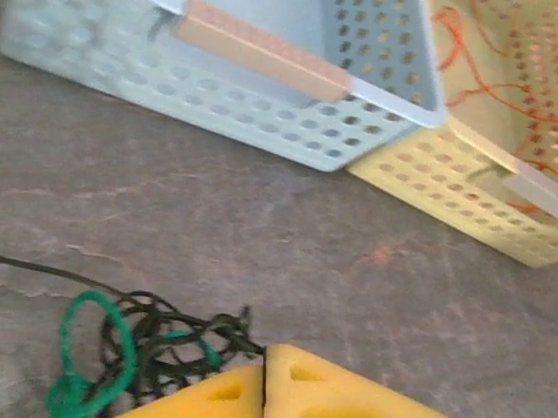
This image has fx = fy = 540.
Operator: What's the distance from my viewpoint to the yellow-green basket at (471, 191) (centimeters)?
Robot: approximately 33.4 centimeters
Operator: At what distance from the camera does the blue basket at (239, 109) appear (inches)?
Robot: approximately 10.3 inches
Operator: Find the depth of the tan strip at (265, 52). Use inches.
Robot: approximately 8.3 inches
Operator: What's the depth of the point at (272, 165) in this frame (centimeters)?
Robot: approximately 30.8 centimeters
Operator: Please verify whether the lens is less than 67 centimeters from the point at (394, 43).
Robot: yes
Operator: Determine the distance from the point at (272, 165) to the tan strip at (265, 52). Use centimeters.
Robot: approximately 10.4 centimeters
